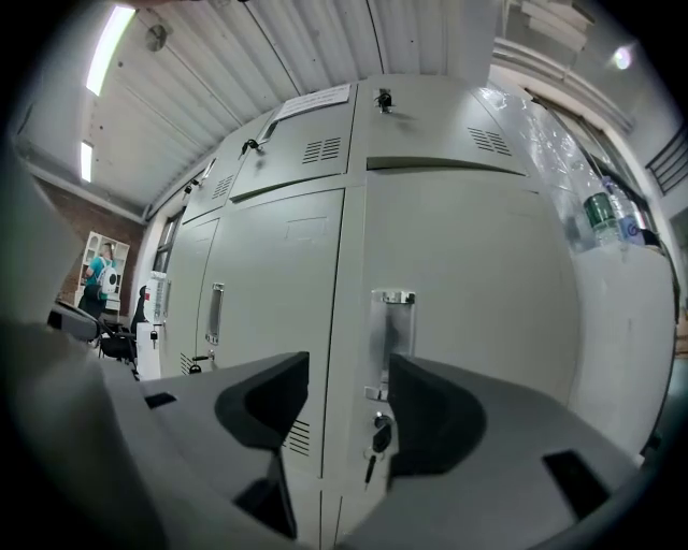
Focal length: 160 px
Query: Estimate how far point (386, 257) lies from point (458, 226) in the physical scene. Answer in millimeters. No need to be exact. Don't use digits.
Result: ninety-three millimetres
Query: Camera distance of point (270, 189)? Answer in millimeters. No need to be exact. Don't use digits.
Result: two hundred sixty-five millimetres
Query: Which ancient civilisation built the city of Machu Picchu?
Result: Machu Picchu was built by the Inca civilisation.
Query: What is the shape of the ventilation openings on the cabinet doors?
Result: Narrow, parallel slots
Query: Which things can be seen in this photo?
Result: The photo shows metal cabinets with keys in their locks, gripper jaws, bottles, ceiling lights and a person in the background.
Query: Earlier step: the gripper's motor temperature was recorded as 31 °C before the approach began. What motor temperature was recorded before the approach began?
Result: 31 °C
Query: whats closer to the camera point (401, 207) or the handle at (392, 333)
Result: the handle at (392, 333)
Query: Could you tell me how far apart the handle at (392, 333) and point (270, 189) really are? Answer in millimeters. No need to be exact. Don't use digits.
Result: three hundred eight millimetres
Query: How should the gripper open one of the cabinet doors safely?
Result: It should make sure the door is unlocked, grasp the handle firmly and pull slowly without striking the key.
